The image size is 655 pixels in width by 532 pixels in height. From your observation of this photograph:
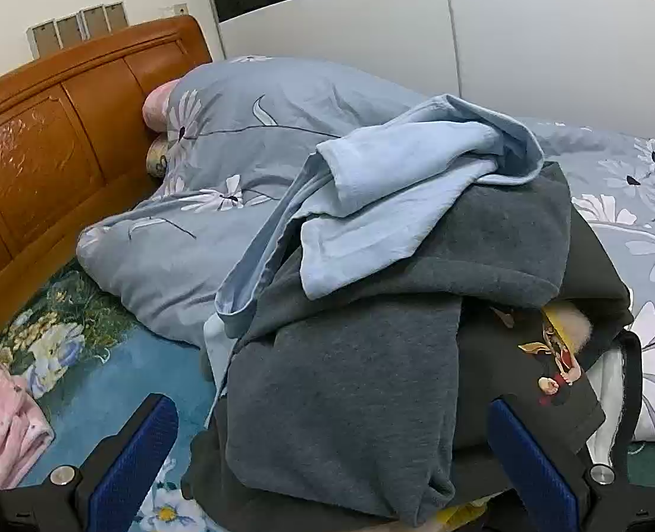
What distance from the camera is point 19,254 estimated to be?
0.746m

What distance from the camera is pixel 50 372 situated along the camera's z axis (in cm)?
60.6

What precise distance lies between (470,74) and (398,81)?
0.927 feet

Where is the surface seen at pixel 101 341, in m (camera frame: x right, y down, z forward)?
(-0.478, 0.151, 0.654)

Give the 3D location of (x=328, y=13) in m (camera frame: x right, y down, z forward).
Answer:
(0.003, -1.008, 1.209)

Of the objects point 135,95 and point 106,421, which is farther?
point 135,95

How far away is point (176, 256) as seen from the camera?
0.581 m

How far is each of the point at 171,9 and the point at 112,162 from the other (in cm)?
77.7

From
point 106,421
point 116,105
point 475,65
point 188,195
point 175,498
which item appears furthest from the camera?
point 475,65

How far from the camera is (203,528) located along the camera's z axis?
1.063 feet

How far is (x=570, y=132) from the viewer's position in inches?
24.61

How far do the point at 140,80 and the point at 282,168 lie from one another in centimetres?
72.8

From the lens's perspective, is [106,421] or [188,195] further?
[188,195]

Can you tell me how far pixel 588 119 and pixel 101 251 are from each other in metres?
1.573

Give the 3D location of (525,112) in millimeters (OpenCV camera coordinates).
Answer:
(729, -584, 1131)

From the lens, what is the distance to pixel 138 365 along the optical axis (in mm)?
585

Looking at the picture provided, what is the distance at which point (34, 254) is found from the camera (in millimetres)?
793

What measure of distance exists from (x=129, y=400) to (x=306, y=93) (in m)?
0.737

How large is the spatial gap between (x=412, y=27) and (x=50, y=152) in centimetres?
127.5

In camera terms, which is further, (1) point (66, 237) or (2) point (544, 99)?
(2) point (544, 99)

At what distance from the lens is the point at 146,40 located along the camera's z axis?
1.020 metres

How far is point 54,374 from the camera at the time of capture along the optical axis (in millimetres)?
601

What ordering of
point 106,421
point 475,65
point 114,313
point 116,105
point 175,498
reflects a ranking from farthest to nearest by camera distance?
point 475,65 → point 116,105 → point 114,313 → point 106,421 → point 175,498
